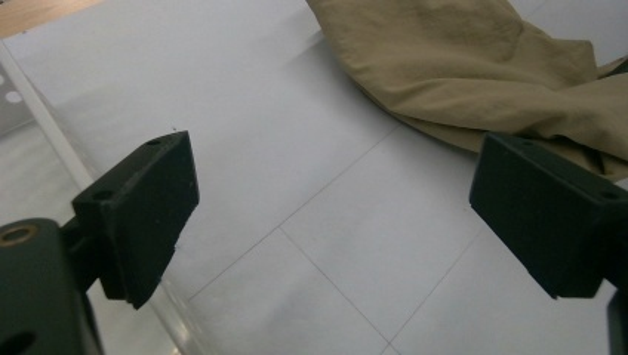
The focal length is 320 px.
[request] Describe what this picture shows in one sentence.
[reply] A gripper's two dark fingers are open above a pale surface marked with thin lines, with a crumpled tan cloth at the upper right and a clear, see-through edge on the left.
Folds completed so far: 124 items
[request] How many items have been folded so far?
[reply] 124 items
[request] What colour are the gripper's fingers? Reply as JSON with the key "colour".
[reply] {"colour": "black"}
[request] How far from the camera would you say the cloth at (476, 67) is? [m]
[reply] ~0.237 meters
